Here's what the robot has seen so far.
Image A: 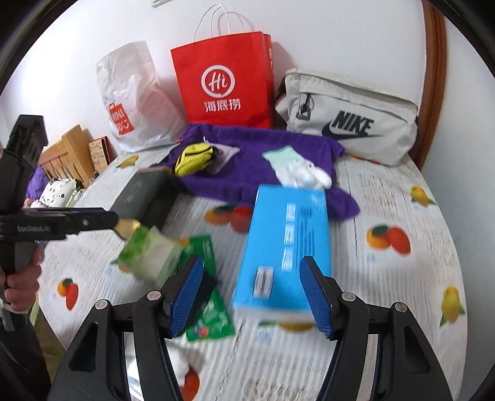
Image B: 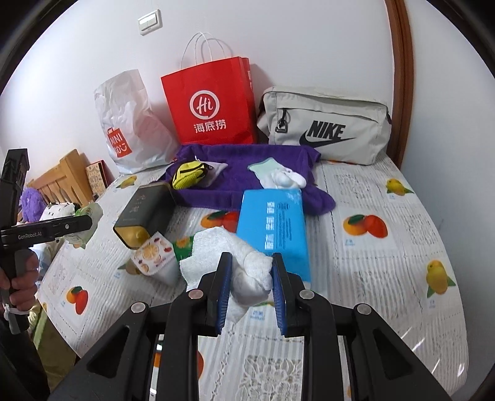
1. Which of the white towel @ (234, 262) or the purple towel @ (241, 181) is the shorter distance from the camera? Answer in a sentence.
The white towel is the nearer one.
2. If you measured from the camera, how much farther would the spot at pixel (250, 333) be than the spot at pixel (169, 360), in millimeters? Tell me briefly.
148 millimetres farther.
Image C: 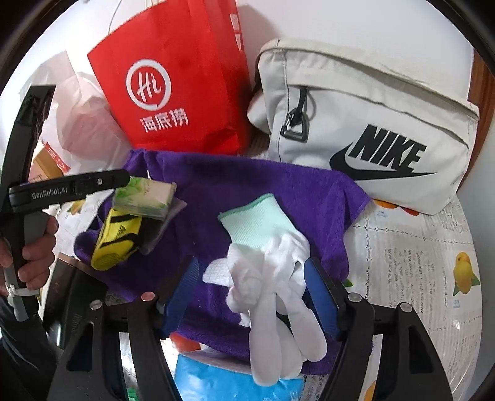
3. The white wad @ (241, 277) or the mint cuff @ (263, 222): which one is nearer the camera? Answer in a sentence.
The white wad is closer to the camera.
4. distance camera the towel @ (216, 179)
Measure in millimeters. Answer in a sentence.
The camera is 263 millimetres from the towel @ (216, 179).
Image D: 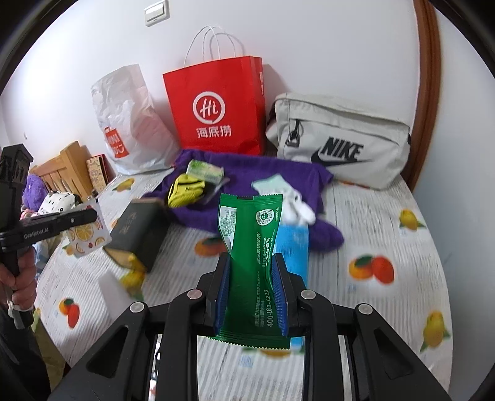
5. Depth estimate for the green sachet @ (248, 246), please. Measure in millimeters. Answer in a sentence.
I'd estimate 129 millimetres.
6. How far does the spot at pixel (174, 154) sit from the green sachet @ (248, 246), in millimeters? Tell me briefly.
About 487 millimetres, straight-line.
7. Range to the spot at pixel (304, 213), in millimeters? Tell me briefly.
Depth: 262 millimetres.
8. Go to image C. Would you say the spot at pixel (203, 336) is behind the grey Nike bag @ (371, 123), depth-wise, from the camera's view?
No.
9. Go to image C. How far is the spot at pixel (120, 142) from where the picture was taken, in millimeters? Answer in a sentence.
The camera is 305 millimetres from the spot at pixel (120, 142).
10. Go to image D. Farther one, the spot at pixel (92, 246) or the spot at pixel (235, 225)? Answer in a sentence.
The spot at pixel (92, 246) is the more distant one.
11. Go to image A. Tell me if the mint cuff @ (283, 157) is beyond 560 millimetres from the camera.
No.
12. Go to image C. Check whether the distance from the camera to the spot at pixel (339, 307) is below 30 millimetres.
No.
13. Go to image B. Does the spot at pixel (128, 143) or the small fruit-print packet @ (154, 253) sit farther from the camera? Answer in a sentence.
The farther one is the spot at pixel (128, 143).
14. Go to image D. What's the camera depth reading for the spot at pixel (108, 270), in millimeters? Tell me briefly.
About 272 millimetres from the camera.
